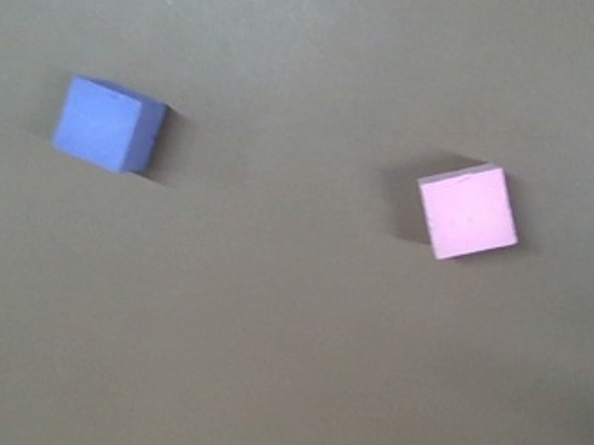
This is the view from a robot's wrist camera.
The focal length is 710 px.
As for the point at (420, 355) and the loose pink cube at (469, 209), the farther away is the point at (420, 355).
As far as I can tell, the point at (82, 264) is 649 millimetres from the camera.
The estimated depth of the point at (593, 168) from the camera is 569 millimetres.
The distance from the camera to the loose purple cube at (109, 124) comes out to 574 millimetres.
The depth of the point at (51, 109) is 631 millimetres.
Along the camera's viewing axis, the point at (524, 266) is 589 millimetres out.
In camera coordinates, the point at (395, 168) has a depth of 594 millimetres.
Measured from the camera, the point at (157, 64) is 611 millimetres away.
